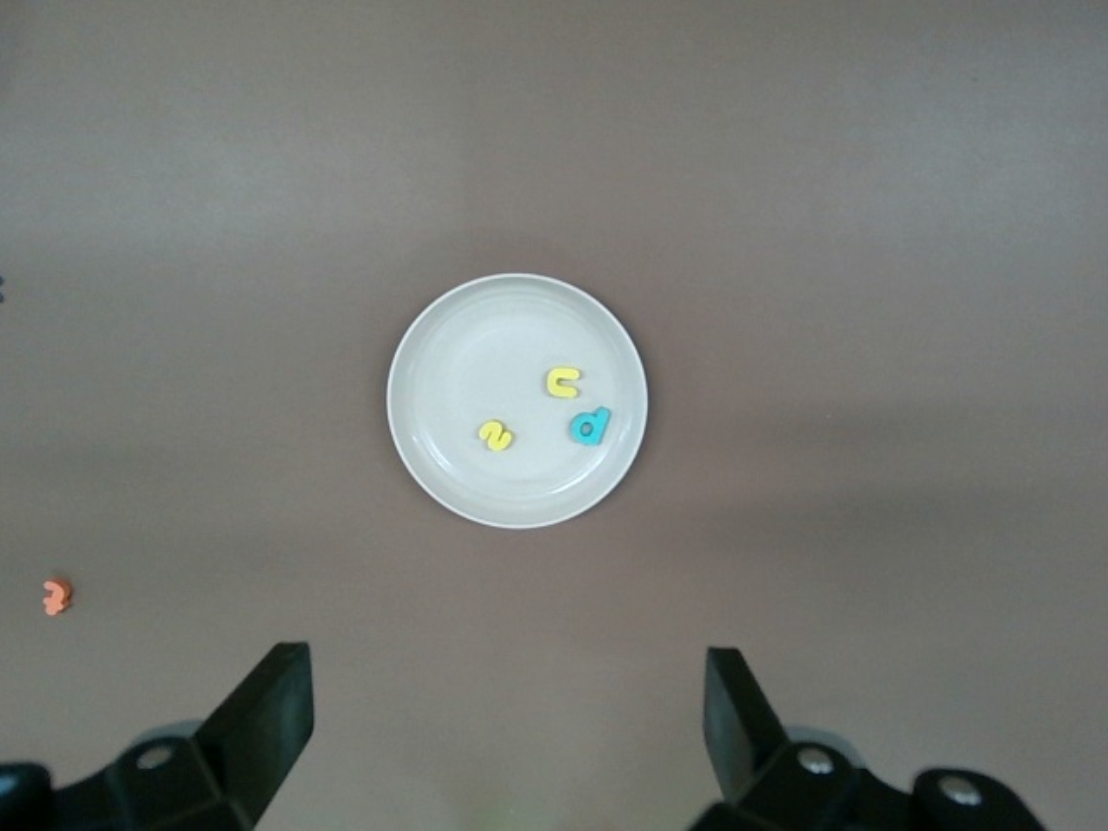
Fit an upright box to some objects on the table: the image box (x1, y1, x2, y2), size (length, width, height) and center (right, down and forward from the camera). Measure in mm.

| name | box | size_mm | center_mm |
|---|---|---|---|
| white plate | [388, 274, 647, 528] | [195, 194, 15] | [-28, -8, 528] |

